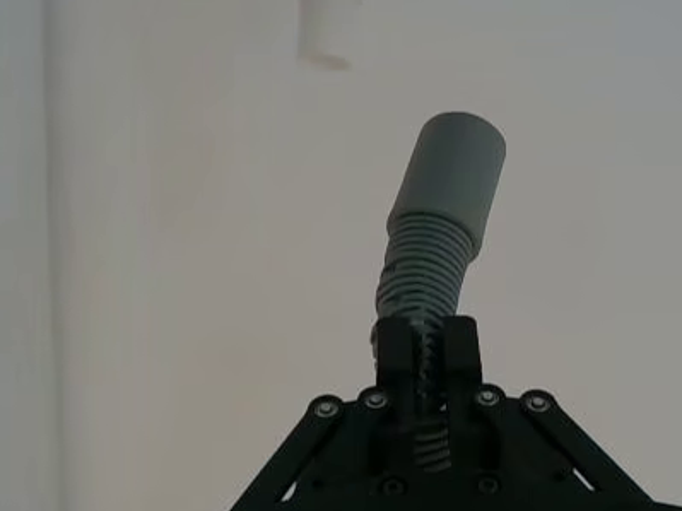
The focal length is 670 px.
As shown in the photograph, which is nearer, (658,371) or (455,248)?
(455,248)

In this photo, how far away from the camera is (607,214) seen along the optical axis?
1.569 ft

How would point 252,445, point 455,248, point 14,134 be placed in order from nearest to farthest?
1. point 455,248
2. point 14,134
3. point 252,445

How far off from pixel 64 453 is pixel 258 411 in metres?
0.145

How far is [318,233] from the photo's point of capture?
45.6 cm

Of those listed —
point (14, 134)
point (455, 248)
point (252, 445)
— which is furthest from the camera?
point (252, 445)

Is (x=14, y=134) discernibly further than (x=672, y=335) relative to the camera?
No

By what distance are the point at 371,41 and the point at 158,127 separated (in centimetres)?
15.5

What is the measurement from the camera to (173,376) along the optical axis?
1.457 ft

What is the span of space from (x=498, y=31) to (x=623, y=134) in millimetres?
117

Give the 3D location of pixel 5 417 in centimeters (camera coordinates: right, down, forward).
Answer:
(-14.0, 6.8, 29.4)

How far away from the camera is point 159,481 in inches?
16.43

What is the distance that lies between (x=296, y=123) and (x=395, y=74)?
76 millimetres

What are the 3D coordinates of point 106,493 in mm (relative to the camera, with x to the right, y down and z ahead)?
(-124, 126, 369)

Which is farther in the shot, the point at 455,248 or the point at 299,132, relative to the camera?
the point at 299,132

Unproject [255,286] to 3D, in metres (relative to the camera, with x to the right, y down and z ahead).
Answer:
(-0.056, 0.020, 0.456)

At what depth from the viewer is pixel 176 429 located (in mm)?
443

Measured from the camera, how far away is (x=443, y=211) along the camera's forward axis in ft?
0.572

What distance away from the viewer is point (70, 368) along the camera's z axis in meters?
0.345

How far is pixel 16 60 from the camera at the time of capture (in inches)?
12.03

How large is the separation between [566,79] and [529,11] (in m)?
0.055

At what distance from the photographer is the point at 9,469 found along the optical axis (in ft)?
0.969

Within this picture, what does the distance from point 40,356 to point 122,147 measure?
13.1cm
